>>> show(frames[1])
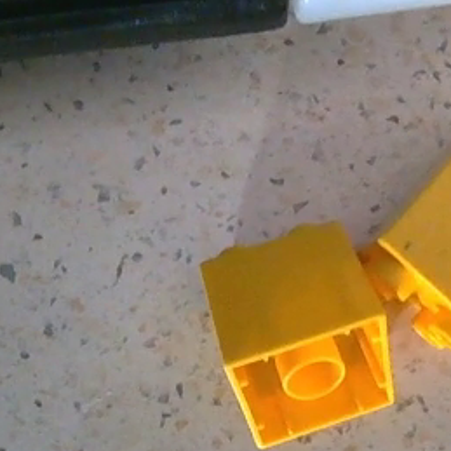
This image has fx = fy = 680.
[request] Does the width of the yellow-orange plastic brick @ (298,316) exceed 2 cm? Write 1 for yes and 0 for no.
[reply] 1
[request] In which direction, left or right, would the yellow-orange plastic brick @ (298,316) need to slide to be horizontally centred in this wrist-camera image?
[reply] left
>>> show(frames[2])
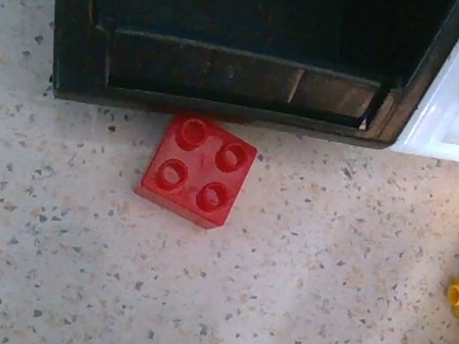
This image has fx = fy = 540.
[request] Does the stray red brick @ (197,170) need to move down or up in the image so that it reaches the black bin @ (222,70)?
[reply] up
